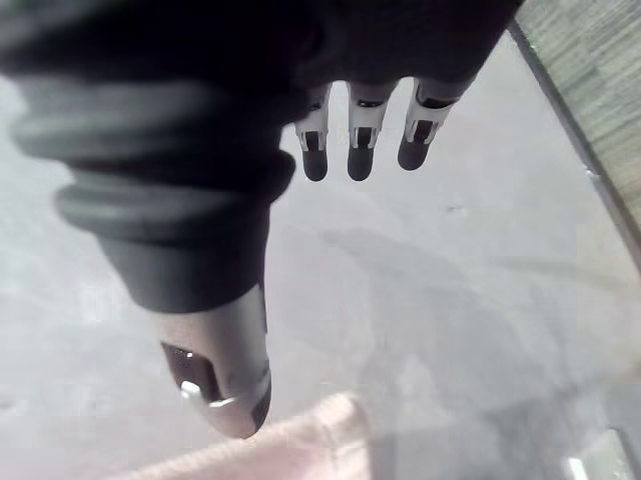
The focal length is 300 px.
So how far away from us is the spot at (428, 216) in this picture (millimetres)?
358
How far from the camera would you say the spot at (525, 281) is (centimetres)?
40.7
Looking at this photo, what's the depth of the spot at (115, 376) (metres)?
0.159
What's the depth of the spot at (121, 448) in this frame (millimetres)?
149
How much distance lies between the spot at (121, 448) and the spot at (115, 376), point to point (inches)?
1.4
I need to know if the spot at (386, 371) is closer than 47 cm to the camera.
Yep.
